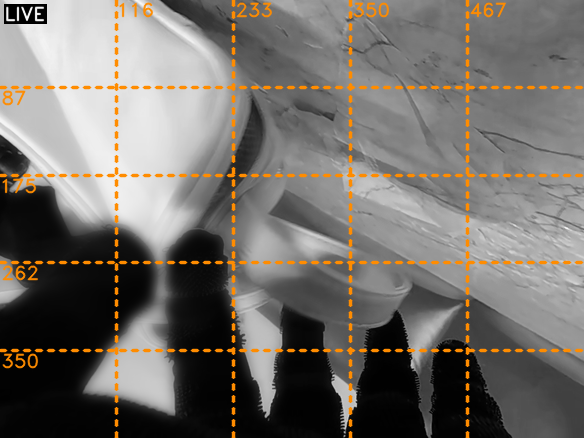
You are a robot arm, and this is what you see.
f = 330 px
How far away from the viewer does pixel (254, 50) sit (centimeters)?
20.2 centimeters.

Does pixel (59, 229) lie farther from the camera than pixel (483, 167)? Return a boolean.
True

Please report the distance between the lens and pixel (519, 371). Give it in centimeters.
42.7 centimeters.

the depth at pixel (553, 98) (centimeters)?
10.0 centimeters.

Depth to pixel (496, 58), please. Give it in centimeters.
10.1 centimeters.

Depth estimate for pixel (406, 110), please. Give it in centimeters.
15.5 centimeters.

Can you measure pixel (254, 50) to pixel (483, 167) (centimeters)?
14.4 centimeters.

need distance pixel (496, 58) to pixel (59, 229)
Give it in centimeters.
25.4 centimeters.

